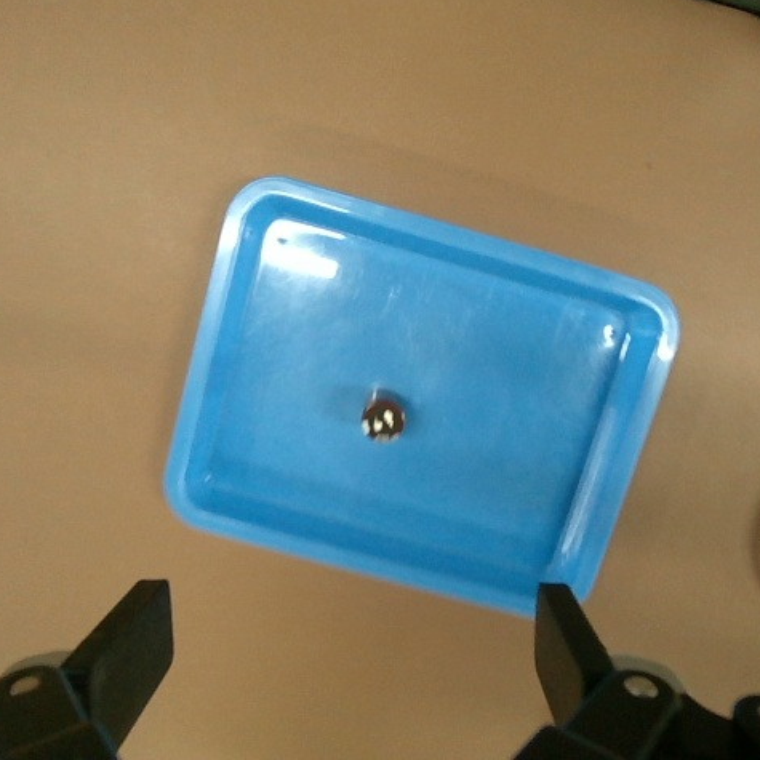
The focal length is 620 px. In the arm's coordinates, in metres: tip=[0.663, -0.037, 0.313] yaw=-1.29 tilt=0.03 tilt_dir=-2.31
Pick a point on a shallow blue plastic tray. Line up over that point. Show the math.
Shallow blue plastic tray: pixel (605, 472)
Spot straight below the gripper: (371, 427)
Gap right in the picture ~ 0.177 m
Gap up in the picture ~ -0.045 m
Picture right, in the arm's axes = (cos(yaw), sin(yaw)) = (cos(-1.29), sin(-1.29)) = (0.277, -0.961)
Picture up, in the arm's axes = (-sin(yaw), cos(yaw)) = (0.961, 0.277)
Move = gap right * picture right + gap up * picture up = 0.177 * (0.277, -0.961) + (-0.045) * (0.961, 0.277) = (0.006, -0.183) m
Target = tip + move = (0.663, -0.037) + (0.006, -0.183) = (0.669, -0.220) m
Length of the move = sqrt(0.006**2 + (-0.183)**2) = 0.183 m
Lined up before moving (within 0.02 m)? 0.183 >= 0.02, so no
